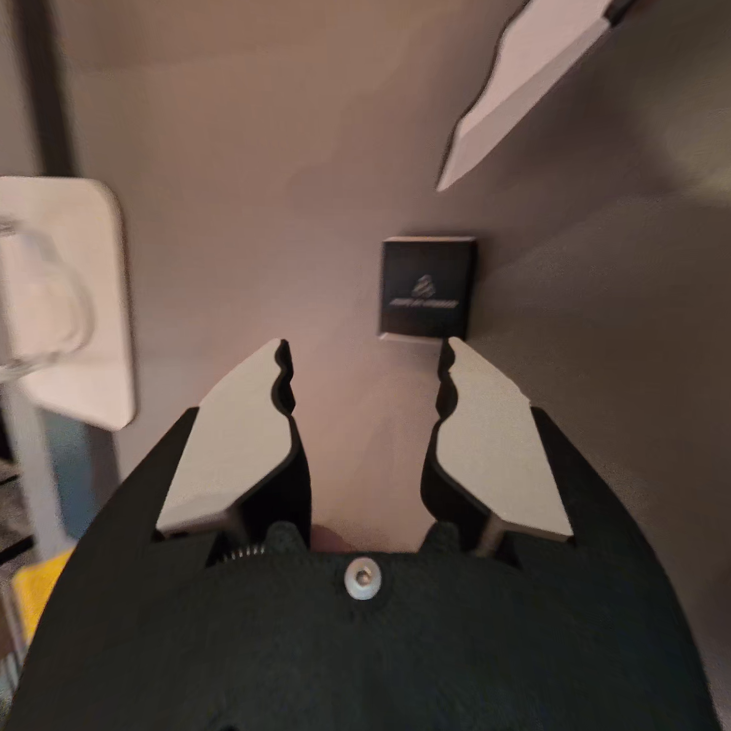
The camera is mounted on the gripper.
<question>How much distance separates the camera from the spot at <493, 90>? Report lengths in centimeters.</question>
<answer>10</answer>
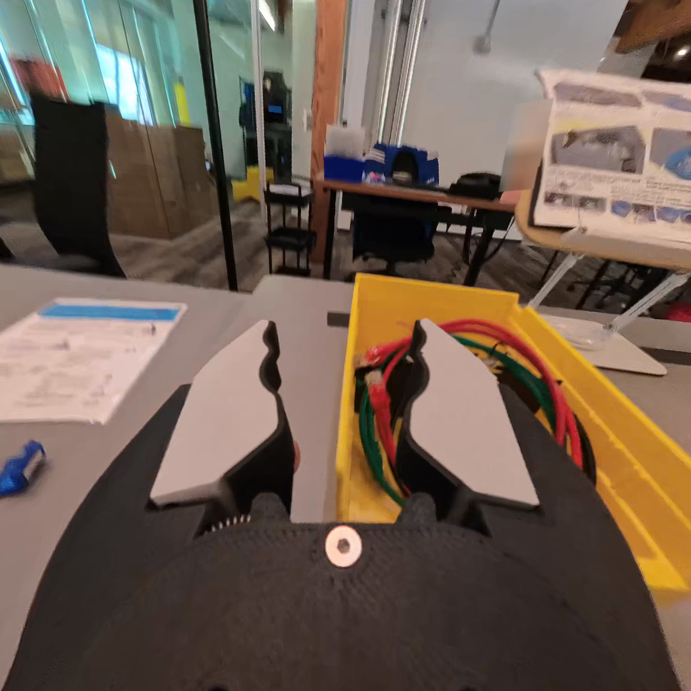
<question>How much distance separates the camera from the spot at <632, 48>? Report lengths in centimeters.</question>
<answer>485</answer>
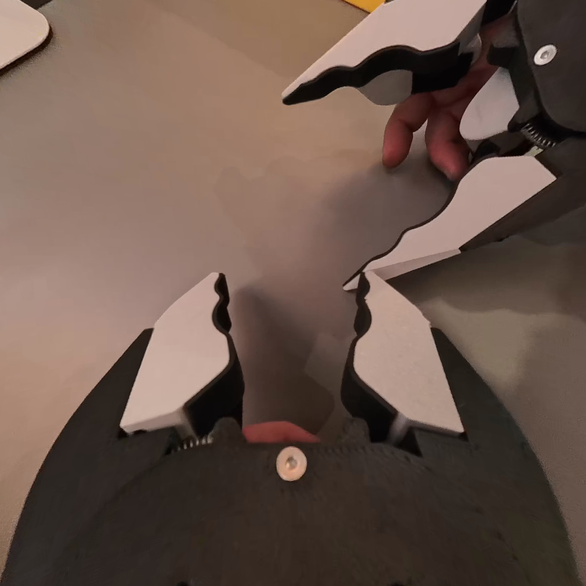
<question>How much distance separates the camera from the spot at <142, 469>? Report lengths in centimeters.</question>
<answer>5</answer>
